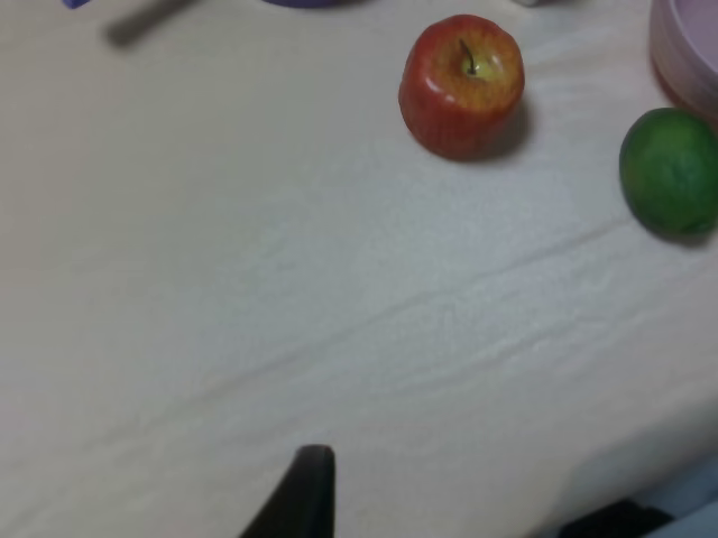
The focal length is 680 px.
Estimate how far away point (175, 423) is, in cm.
38.2
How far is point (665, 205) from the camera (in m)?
0.396
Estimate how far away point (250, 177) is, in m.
0.418
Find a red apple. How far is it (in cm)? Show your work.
Position in the image: (461, 84)
Opposite edges: (425, 149), (494, 23)
Apparent span = √((494 - 425)² + (149 - 23)²) = 144 px
Real span ≈ 8.3 cm
Depth = focal length · real span / apparent span = 680 · 8.3 / 144 = 39.2 cm
